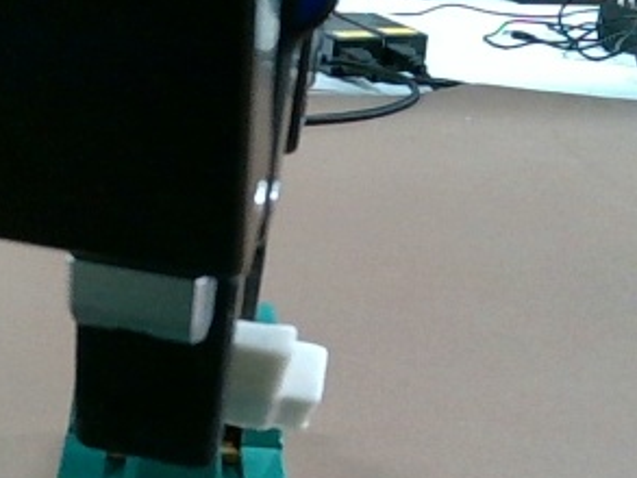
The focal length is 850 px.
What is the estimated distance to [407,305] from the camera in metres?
0.30

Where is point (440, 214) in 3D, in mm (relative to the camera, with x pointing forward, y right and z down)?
(392, 54, -10)

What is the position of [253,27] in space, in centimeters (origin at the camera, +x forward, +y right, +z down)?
(8.0, -0.6, -1.9)

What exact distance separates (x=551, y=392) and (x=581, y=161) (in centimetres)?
25.7

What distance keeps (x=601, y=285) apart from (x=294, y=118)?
231 millimetres

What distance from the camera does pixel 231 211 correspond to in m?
0.09

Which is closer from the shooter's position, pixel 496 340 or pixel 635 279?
pixel 496 340

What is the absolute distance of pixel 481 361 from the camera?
0.876 feet

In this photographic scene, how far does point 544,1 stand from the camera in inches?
46.96

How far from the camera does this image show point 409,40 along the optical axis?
2.349 ft

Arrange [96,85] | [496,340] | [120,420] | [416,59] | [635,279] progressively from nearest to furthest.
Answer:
[96,85] < [120,420] < [496,340] < [635,279] < [416,59]

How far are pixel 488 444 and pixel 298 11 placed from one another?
15.9cm

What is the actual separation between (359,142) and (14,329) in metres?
0.27

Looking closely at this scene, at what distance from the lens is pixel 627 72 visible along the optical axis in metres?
0.76

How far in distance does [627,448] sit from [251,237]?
0.553 feet

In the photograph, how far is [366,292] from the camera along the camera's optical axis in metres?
0.31

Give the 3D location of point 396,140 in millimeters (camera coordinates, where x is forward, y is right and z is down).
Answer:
(502, 43, -55)

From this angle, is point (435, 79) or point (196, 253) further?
point (435, 79)

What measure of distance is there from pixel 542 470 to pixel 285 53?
6.10 inches

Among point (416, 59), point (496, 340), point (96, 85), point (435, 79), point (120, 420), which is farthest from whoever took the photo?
point (416, 59)

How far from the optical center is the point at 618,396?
0.25m

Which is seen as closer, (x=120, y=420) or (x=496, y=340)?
(x=120, y=420)

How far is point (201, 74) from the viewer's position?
0.08m
